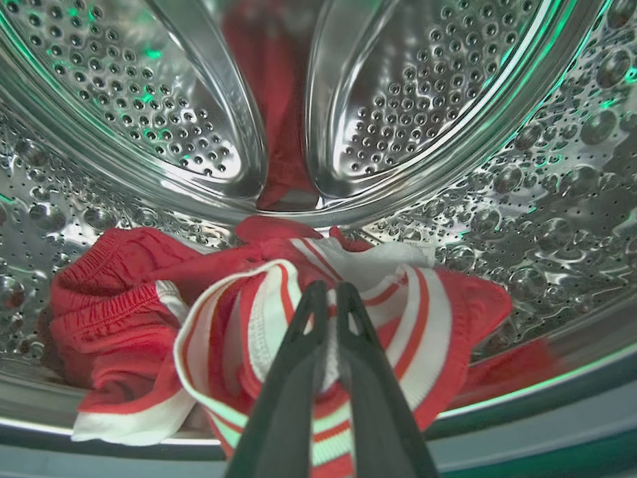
**From this vantage point, how far off is point (199, 207)?**
32.8 centimetres.

**If I'm looking through this camera, how far away is point (334, 202)?**
34.3 centimetres.

**I want to know how far point (157, 196) is from the camera.**
31.8 centimetres.

**Distance from point (230, 198) to point (157, 196)?**
6.5 centimetres.

**Where along the depth axis is point (230, 198), counting from the camera?**
33.5 centimetres.

